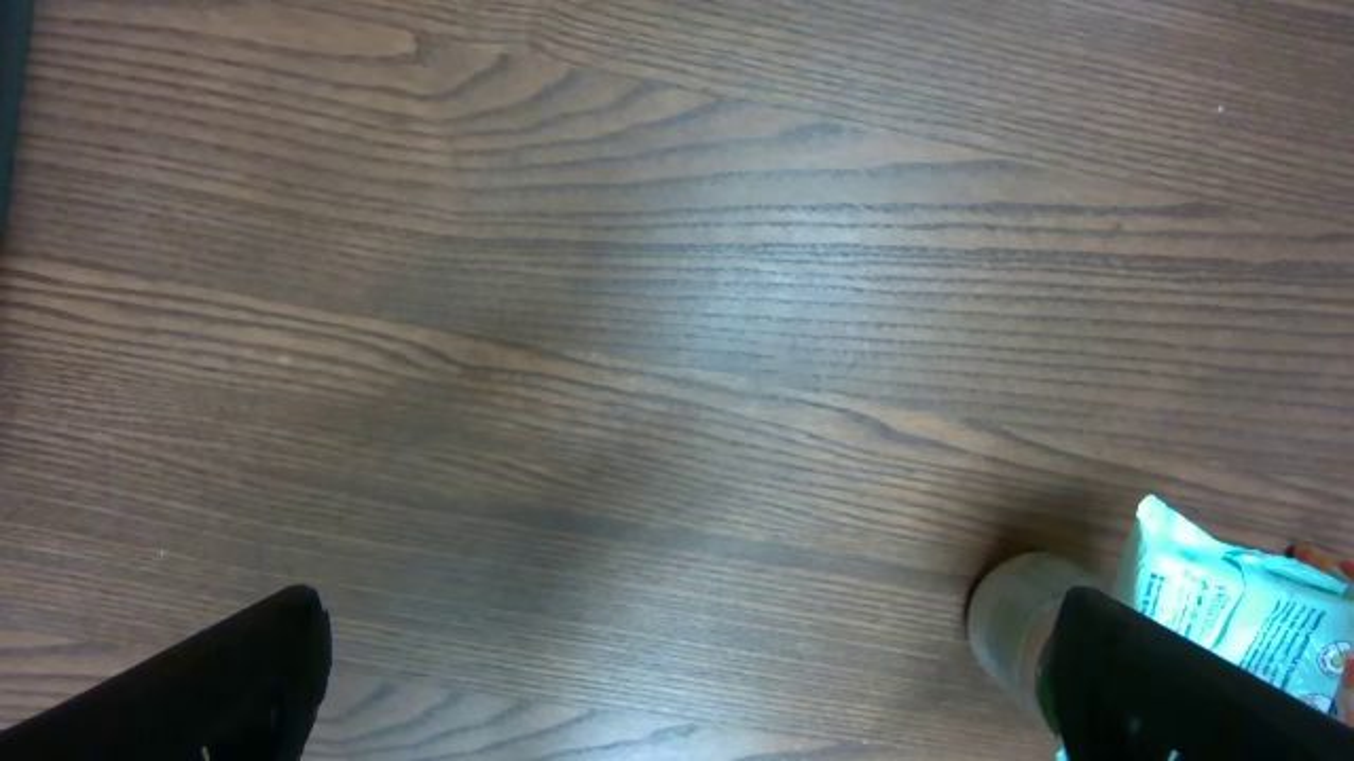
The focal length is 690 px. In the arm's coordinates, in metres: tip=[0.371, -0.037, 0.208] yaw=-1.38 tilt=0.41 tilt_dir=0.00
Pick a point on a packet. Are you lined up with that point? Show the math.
Packet: pixel (1238, 599)
Where the gripper would land: (637, 429)
Error right in the picture ≈ 0.283 m
Error up in the picture ≈ -0.078 m
Picture right, in the arm's axes = (cos(yaw), sin(yaw)) = (cos(-1.38), sin(-1.38)) = (0.190, -0.982)
Picture up, in the arm's axes = (-sin(yaw), cos(yaw)) = (0.982, 0.190)
Move = error right × picture right + error up × picture up = 0.283 × (0.190, -0.982) + (-0.078) × (0.982, 0.190) = (-0.023, -0.293) m
Goal = tip + move = (0.371, -0.037) + (-0.023, -0.293) = (0.348, -0.330) m
Length of the move = √((-0.023)² + (-0.293)²) = 0.294 m
Lined up (within 0.02 m)? 0.294 ≥ 0.02, so no
